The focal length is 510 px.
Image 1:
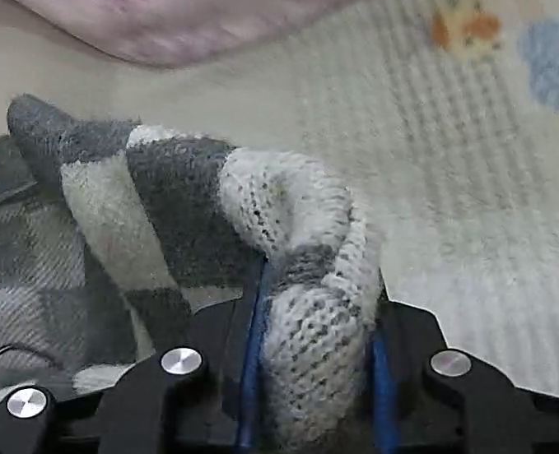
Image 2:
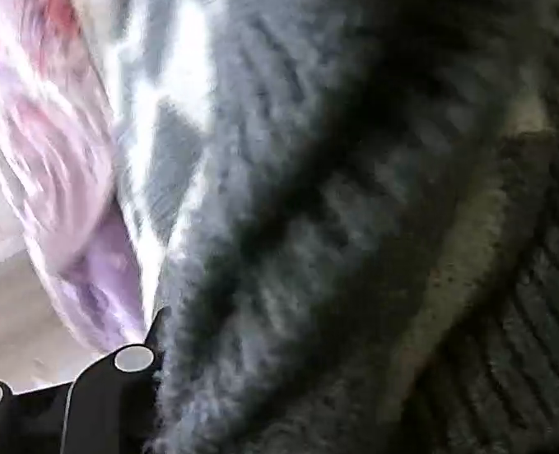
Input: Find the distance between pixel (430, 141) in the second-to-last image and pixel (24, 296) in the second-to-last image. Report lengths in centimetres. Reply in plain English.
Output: Somewhere around 25.0 centimeters.
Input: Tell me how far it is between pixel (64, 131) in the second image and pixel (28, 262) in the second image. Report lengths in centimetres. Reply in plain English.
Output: Straight line: 284.0 centimeters.
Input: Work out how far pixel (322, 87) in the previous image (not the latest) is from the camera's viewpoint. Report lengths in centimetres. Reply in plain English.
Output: I'd say 29.0 centimeters.
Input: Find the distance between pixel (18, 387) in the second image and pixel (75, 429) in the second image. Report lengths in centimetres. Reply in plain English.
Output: ~387.6 centimeters
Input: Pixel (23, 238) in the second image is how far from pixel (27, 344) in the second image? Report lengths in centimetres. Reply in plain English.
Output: Straight line: 83.1 centimeters.
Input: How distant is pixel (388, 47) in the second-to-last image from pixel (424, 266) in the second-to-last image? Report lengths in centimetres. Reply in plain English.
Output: Just about 13.1 centimeters.
